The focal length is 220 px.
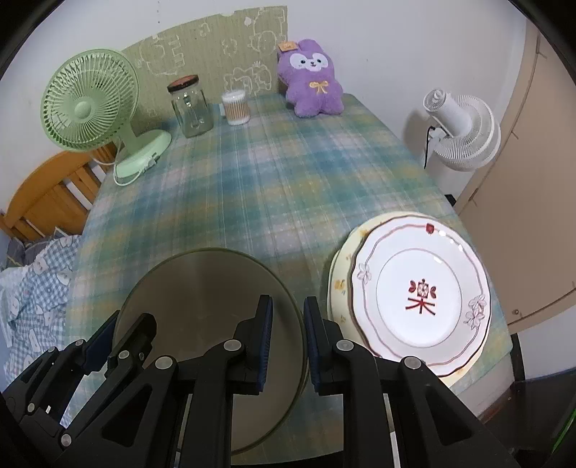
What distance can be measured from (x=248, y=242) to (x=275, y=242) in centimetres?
3.4

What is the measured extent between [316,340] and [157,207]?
14.15 inches

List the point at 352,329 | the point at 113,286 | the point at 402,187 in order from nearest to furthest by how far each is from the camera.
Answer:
1. the point at 352,329
2. the point at 113,286
3. the point at 402,187

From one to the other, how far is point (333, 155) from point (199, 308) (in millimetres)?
334

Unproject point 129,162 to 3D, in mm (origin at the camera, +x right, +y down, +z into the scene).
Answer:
(-362, -195, 391)

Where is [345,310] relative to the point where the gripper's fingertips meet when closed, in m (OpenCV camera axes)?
(0.053, 0.022, 0.062)

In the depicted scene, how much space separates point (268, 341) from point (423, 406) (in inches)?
2.57

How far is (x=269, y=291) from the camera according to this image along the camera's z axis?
125 mm

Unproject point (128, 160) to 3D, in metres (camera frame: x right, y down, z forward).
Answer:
(-0.372, -0.204, 0.396)

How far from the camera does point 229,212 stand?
31.4 centimetres

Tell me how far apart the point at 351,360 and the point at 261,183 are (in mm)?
310

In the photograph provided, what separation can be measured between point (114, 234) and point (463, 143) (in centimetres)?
91.3

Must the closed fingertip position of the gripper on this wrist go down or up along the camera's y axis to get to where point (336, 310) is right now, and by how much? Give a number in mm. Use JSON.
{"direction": "down", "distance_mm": 22}

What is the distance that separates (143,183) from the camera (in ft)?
1.224

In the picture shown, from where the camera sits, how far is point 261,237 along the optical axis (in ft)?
0.945

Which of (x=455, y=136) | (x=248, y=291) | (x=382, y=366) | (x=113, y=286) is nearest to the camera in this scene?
(x=382, y=366)

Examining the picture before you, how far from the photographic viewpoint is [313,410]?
7.17 inches

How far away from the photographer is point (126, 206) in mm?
345

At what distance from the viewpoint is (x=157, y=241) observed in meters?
0.298

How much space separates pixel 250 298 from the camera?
138 millimetres

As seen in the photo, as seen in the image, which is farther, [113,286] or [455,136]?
[455,136]

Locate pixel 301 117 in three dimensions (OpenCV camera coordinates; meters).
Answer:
(0.034, -0.293, 0.442)

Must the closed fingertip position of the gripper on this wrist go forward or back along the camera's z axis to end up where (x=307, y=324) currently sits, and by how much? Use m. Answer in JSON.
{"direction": "back", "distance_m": 0.036}

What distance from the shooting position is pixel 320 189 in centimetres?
32.4

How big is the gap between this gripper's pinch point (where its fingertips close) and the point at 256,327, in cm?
4.3

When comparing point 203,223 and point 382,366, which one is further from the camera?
point 203,223
